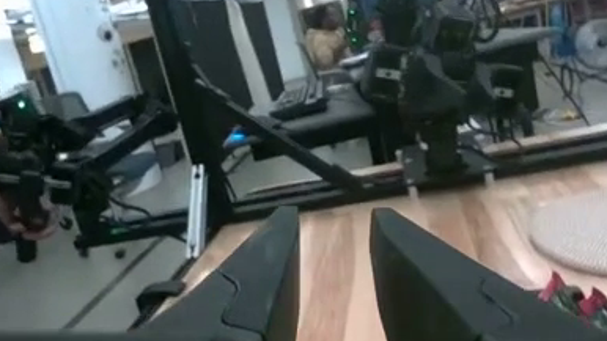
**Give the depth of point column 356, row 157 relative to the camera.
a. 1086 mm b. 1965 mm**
a.

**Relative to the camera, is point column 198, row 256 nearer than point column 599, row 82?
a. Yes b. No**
a.

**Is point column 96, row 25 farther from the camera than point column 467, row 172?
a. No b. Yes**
b.

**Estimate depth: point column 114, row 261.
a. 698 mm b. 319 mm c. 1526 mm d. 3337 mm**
d.

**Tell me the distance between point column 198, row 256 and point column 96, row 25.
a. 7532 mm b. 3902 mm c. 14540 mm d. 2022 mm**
b.

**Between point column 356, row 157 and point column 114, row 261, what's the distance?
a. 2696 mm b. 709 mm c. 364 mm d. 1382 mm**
a.

